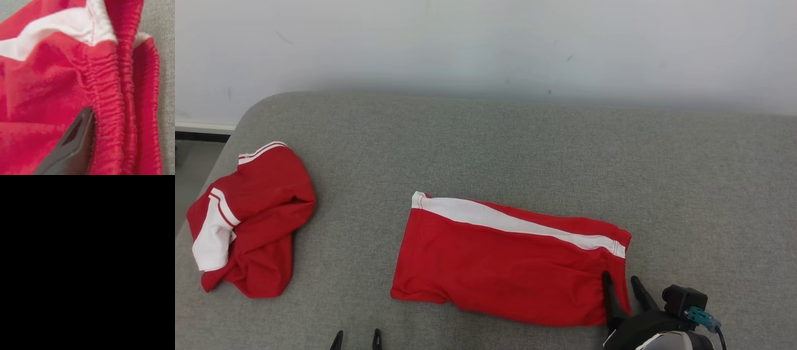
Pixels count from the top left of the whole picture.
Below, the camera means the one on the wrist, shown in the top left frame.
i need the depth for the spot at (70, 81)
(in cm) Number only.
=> 12.4
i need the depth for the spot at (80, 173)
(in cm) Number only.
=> 9.0
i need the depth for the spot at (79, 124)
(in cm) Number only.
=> 10.1
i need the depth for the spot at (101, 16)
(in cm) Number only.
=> 10.8
